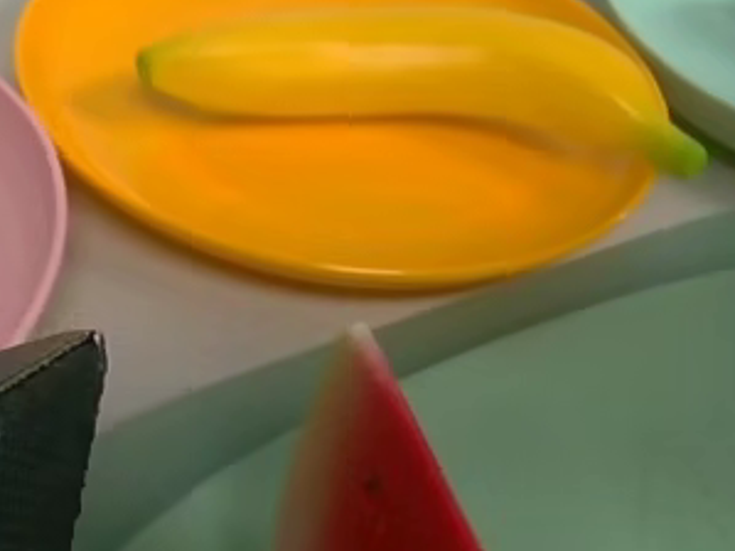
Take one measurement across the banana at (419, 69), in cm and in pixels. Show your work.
Physical size ≈ 14.0 cm
Edge pixels: (173, 37), (658, 102)
Size in the image = sqrt((658 - 173)^2 + (102 - 37)^2) = 489 px
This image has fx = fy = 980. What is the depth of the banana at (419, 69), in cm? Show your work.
Depth = focal length * physical size / size in the image = 980 * 14.0 / 489 = 28.1 cm
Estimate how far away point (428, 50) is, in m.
0.283
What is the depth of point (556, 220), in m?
0.270
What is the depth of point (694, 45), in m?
0.364
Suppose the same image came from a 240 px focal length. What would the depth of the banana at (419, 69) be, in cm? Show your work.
Depth = focal length * physical size / size in the image = 240 * 14.0 / 489 = 6.9 cm
